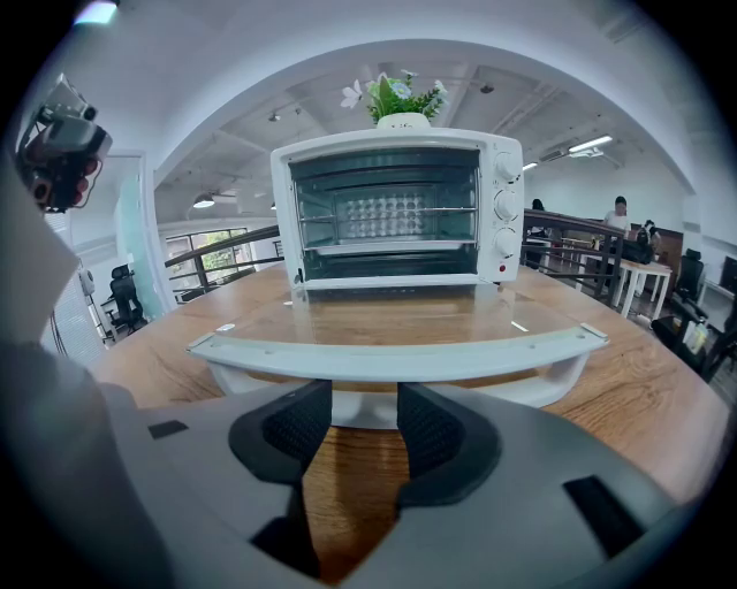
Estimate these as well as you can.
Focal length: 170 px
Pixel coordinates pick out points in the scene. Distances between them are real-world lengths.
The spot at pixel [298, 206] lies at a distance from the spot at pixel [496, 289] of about 39.9 centimeters.
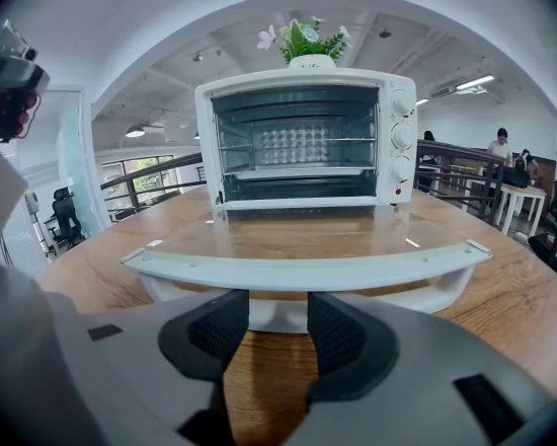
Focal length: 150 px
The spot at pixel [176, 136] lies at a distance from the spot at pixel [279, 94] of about 629.7 centimeters.
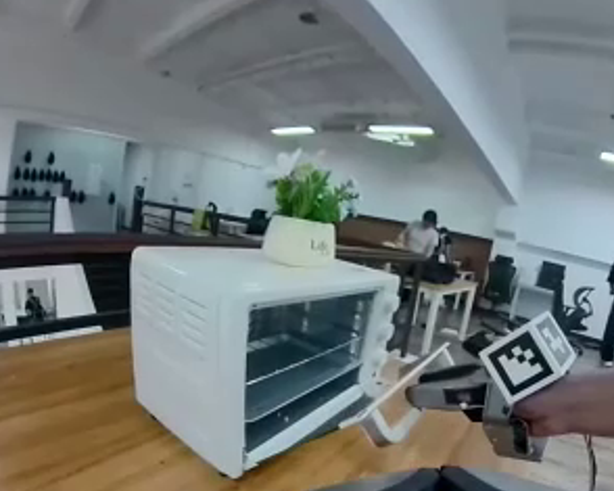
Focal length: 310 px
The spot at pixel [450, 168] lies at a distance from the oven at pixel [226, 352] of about 573.8 centimeters.
